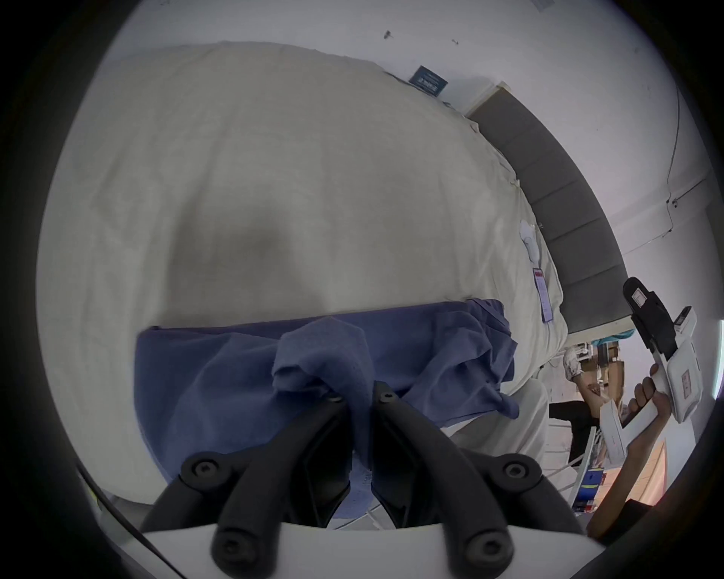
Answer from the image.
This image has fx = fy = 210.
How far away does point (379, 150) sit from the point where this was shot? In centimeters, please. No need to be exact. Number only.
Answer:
30
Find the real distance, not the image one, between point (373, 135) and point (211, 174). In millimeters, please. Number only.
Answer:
274
